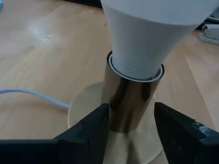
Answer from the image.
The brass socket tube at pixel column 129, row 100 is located 1.4 cm from the end effector's fingertips.
